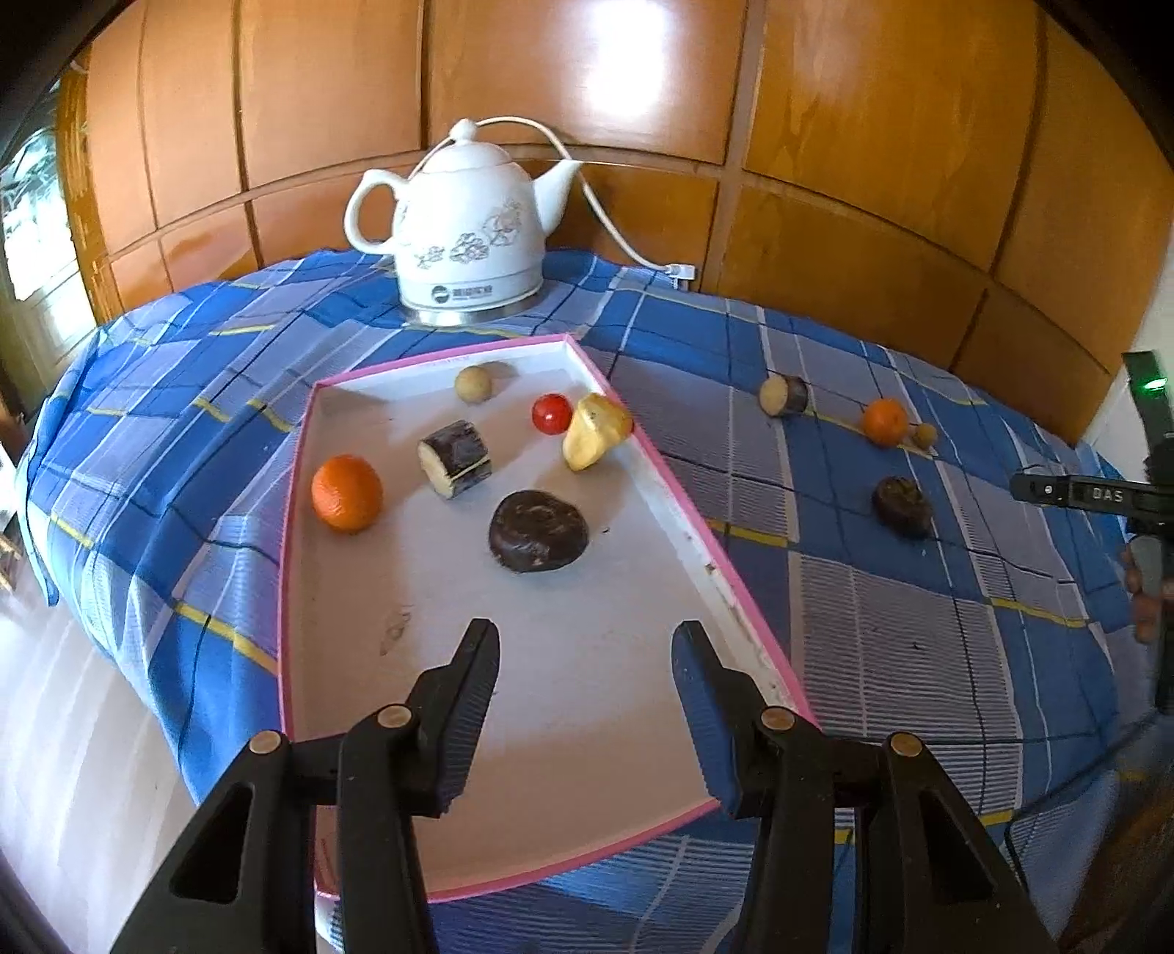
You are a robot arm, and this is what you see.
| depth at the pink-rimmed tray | 210 mm |
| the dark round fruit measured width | 45 mm |
